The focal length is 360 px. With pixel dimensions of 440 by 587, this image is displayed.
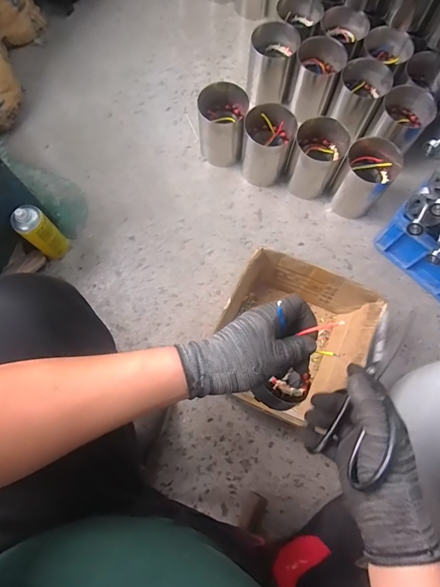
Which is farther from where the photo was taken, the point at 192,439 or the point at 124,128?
the point at 124,128

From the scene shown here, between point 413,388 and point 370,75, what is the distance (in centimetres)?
73.5

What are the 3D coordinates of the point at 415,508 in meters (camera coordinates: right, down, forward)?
(0.170, 0.186, 0.312)

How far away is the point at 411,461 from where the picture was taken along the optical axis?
1.070 feet

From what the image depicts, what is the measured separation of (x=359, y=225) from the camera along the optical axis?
91.9 cm

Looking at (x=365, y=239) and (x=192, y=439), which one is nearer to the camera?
(x=192, y=439)

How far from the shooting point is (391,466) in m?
0.317

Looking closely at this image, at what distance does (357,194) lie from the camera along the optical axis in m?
0.854

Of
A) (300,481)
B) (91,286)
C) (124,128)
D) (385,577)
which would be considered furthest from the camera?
(124,128)

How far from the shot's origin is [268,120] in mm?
849

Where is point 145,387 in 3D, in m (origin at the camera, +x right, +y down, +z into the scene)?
(-0.069, 0.087, 0.331)

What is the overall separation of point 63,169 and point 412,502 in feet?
3.301

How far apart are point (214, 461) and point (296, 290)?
0.413 metres

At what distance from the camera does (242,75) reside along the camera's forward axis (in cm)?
105.9

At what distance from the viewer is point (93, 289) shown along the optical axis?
85.5 cm

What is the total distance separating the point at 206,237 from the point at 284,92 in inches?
18.21

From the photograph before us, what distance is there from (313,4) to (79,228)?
83.1 cm

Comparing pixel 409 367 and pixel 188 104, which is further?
pixel 188 104

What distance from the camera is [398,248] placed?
0.861 meters

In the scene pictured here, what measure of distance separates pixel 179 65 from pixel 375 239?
74.3 centimetres

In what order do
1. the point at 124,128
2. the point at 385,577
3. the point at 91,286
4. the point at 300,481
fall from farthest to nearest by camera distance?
the point at 124,128 → the point at 91,286 → the point at 300,481 → the point at 385,577

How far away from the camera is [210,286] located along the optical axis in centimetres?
87.1

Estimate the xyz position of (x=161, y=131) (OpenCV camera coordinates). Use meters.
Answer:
(-0.161, -0.444, 0.984)
